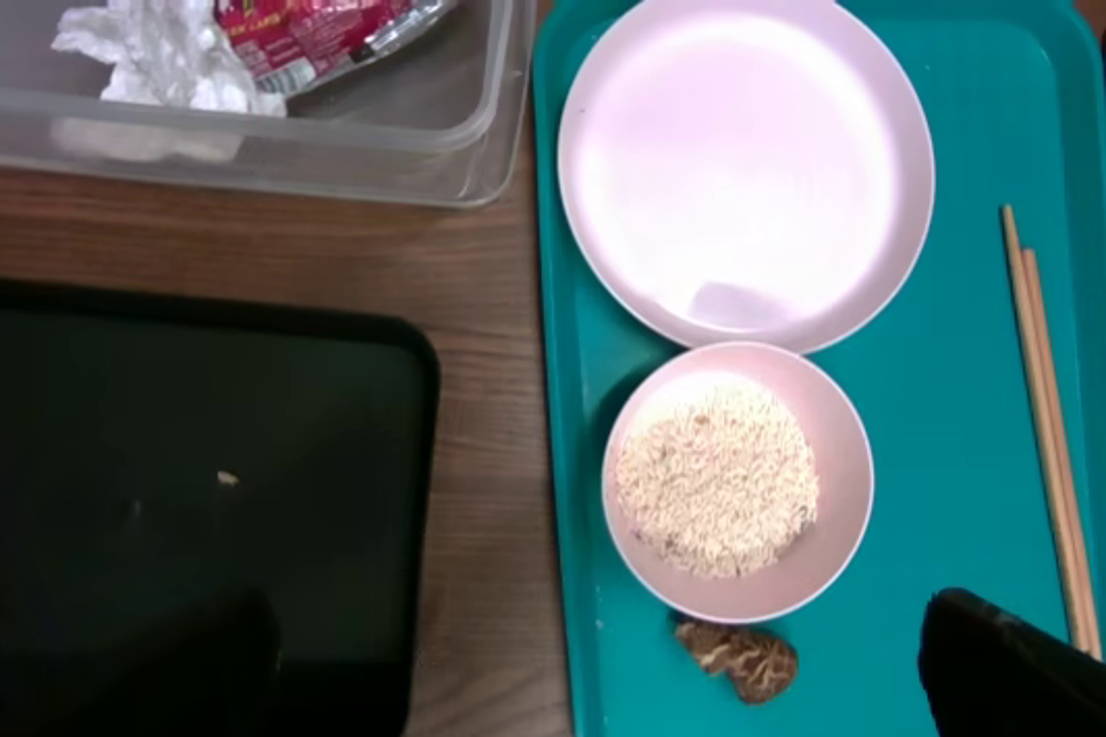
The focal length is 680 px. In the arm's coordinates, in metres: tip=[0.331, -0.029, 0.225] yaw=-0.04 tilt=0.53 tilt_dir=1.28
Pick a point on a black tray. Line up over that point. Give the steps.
Black tray: pixel (164, 517)
Where the gripper would land: (529, 472)
Error right in the image: about -0.163 m
Error up in the image: about -0.020 m
Image right, in the arm's axes = (cos(yaw), sin(yaw)) = (cos(-0.04), sin(-0.04)) = (0.999, -0.040)
Image up, in the arm's axes = (-sin(yaw), cos(yaw)) = (0.040, 0.999)
Move = error right * image right + error up * image up = -0.163 * (0.999, -0.040) + (-0.020) * (0.040, 0.999) = (-0.164, -0.013) m
Goal = tip + move = (0.331, -0.029) + (-0.164, -0.013) = (0.167, -0.042) m
Length of the move = sqrt((-0.164)^2 + (-0.013)^2) = 0.165 m
Already lined up (within 0.02 m)? 0.165 >= 0.02, so no
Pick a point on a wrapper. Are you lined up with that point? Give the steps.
Wrapper: pixel (320, 32)
Where the gripper would land: (529, 472)
Error right in the image: about -0.092 m
Error up in the image: about 0.188 m
Image right, in the arm's axes = (cos(yaw), sin(yaw)) = (cos(-0.04), sin(-0.04)) = (0.999, -0.040)
Image up, in the arm's axes = (-sin(yaw), cos(yaw)) = (0.040, 0.999)
Move = error right * image right + error up * image up = -0.092 * (0.999, -0.040) + 0.188 * (0.040, 0.999) = (-0.084, 0.191) m
Goal = tip + move = (0.331, -0.029) + (-0.084, 0.191) = (0.247, 0.162) m
Length of the move = sqrt((-0.084)^2 + 0.191^2) = 0.209 m
Lined up (within 0.02 m)? 0.209 >= 0.02, so no
